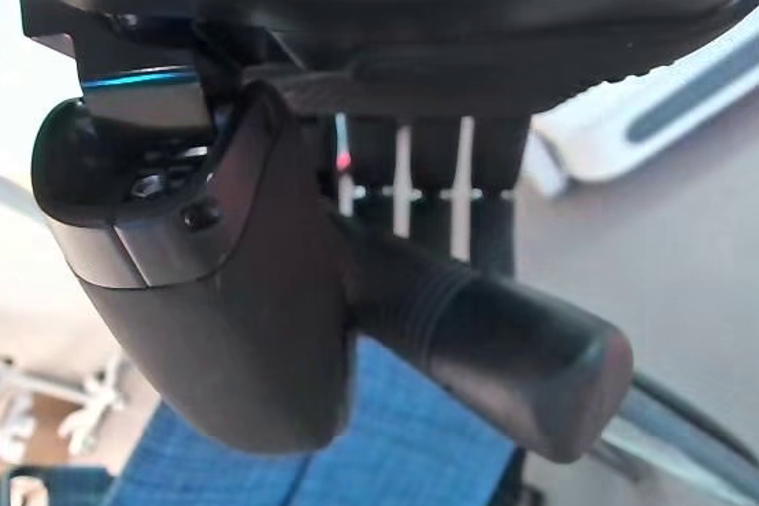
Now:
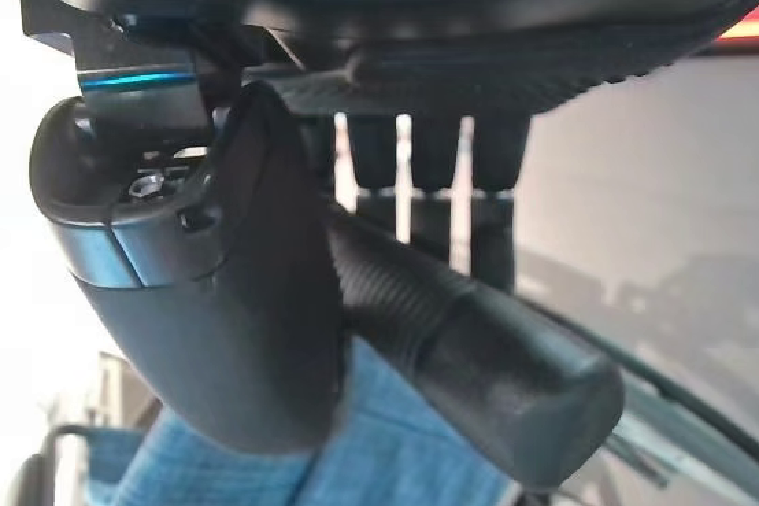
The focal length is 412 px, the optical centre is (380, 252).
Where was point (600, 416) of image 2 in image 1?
on the gripper
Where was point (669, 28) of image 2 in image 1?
on the gripper
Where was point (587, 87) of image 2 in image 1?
on the gripper
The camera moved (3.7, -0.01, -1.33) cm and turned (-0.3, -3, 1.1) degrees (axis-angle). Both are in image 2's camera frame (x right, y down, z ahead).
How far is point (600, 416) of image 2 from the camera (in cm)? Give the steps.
Match in image 1: it moves with the camera, so can't triangulate
Estimated depth ≈ 7.2 cm
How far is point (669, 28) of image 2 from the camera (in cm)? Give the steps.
Match in image 1: it moves with the camera, so can't triangulate
Estimated depth ≈ 5.7 cm
